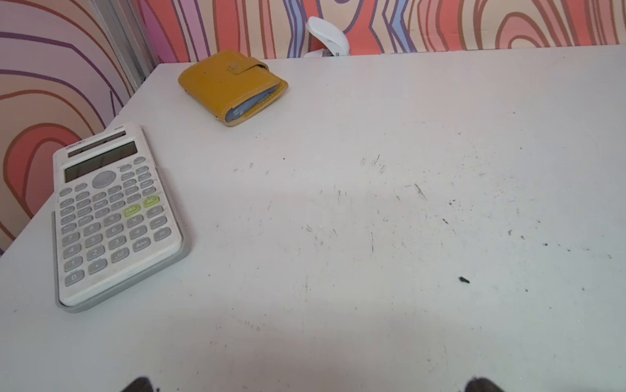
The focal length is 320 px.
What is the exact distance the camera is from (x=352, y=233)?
0.223 m

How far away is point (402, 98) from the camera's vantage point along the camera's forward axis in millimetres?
330

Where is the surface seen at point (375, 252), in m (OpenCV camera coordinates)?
(0.041, 0.035, 0.212)

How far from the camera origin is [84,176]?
27.8 centimetres

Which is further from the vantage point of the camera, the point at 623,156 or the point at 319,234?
the point at 623,156

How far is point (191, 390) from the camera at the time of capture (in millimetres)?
165

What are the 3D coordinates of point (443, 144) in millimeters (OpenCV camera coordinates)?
(109, -40, 277)

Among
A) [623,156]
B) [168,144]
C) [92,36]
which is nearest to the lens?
[623,156]

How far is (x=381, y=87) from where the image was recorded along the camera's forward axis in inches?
13.67

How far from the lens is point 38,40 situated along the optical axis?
0.318 metres

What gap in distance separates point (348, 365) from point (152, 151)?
261 mm

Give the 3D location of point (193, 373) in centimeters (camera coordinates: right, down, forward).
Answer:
(-6.6, 9.1, 17.1)

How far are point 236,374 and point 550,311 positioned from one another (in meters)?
0.173

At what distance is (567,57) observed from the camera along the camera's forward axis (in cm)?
35.2

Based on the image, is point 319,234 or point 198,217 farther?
point 198,217

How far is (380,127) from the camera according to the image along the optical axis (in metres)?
0.301

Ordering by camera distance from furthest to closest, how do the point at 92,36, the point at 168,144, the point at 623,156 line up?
the point at 92,36
the point at 168,144
the point at 623,156

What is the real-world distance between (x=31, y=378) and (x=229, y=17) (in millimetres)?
400

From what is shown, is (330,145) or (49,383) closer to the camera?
(49,383)

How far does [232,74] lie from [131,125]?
11.4 centimetres

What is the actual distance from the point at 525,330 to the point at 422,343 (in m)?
0.054

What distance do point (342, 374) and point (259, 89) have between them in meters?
0.261

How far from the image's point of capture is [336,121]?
0.314 metres
